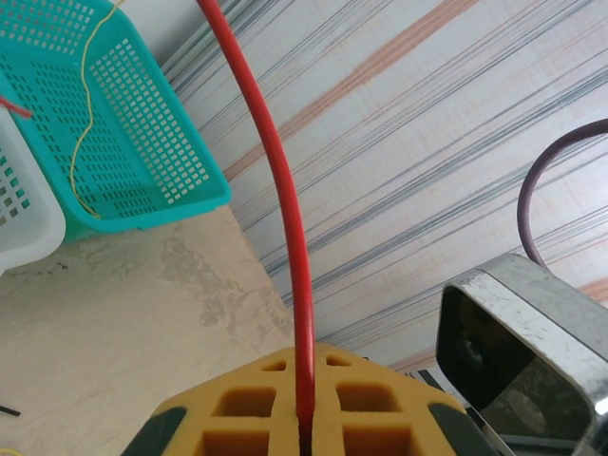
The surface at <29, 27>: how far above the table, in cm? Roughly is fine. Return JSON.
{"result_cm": 3}
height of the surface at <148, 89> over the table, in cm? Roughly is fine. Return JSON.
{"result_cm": 8}
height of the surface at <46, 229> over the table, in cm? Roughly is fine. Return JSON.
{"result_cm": 10}
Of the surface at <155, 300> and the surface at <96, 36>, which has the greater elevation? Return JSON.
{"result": "surface at <96, 36>"}
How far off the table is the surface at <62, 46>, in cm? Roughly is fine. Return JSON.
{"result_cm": 2}
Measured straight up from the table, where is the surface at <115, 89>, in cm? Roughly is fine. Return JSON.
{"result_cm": 3}
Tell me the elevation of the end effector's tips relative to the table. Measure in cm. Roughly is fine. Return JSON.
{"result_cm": 33}
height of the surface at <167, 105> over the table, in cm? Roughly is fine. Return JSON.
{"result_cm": 9}
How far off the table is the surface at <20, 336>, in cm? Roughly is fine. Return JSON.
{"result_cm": 0}
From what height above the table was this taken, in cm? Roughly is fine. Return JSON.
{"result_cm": 38}
